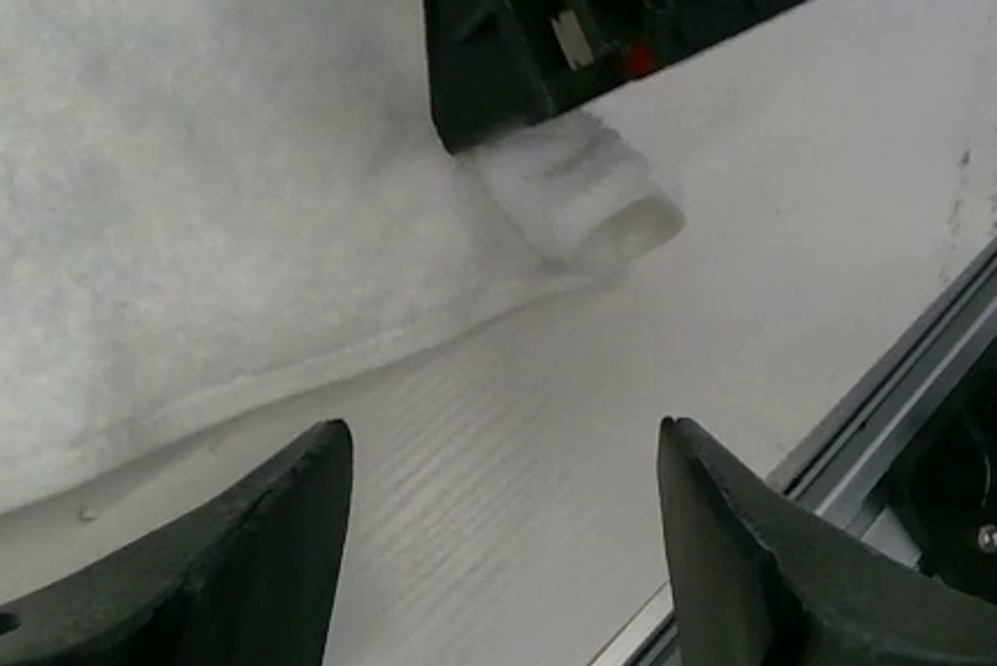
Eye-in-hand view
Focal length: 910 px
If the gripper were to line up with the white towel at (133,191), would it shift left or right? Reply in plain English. Left, judging by the image.
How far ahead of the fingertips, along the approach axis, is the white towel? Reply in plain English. 86 millimetres along the approach axis.
